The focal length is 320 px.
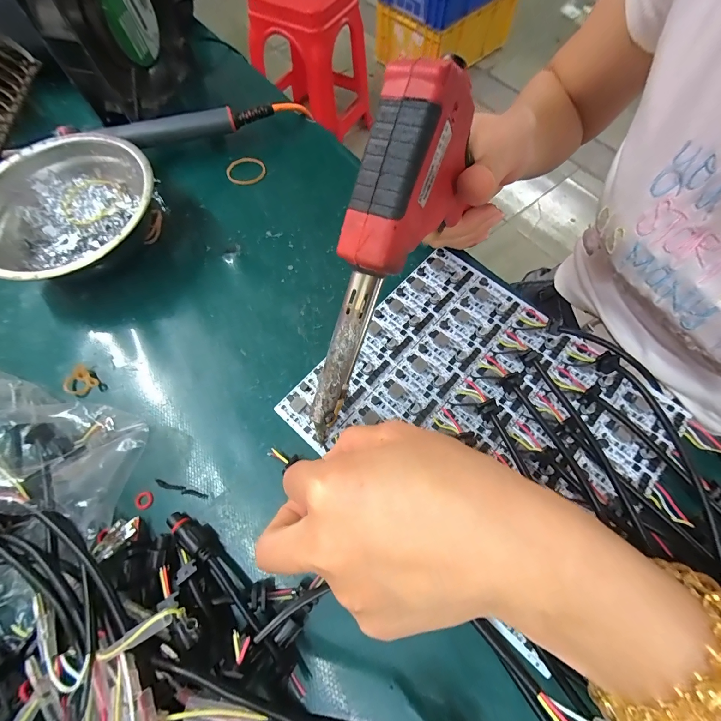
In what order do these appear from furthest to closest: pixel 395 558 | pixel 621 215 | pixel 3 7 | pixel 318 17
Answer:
pixel 318 17 > pixel 3 7 > pixel 621 215 > pixel 395 558

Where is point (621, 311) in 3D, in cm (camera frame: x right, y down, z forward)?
(24.9, -4.7, 31.0)

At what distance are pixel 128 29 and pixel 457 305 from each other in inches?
14.62

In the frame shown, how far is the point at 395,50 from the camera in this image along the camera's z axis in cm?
156.4

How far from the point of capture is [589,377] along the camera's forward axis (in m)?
0.218

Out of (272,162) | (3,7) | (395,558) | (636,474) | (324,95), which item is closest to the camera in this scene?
(395,558)

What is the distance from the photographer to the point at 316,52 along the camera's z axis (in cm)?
108.8

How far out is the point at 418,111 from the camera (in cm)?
12.6

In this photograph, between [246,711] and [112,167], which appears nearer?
[246,711]

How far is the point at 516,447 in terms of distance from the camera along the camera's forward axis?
0.201 meters

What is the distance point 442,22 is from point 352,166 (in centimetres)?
168.0

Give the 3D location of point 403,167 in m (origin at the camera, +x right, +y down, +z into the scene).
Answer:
(0.017, -0.079, 0.133)

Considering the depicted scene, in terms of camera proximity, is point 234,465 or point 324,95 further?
point 324,95

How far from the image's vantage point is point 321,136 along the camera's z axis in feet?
1.015

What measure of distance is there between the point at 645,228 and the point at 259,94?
1.411 ft

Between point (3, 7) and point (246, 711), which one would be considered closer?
point (246, 711)

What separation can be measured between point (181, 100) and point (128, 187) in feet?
0.513

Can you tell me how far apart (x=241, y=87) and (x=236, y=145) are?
0.472ft

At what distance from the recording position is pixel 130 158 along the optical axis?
250mm

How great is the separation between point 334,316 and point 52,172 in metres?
0.259

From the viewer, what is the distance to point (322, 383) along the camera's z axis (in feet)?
0.567

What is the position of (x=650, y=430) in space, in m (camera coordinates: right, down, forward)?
(0.186, 0.045, 0.208)

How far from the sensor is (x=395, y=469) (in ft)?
0.397
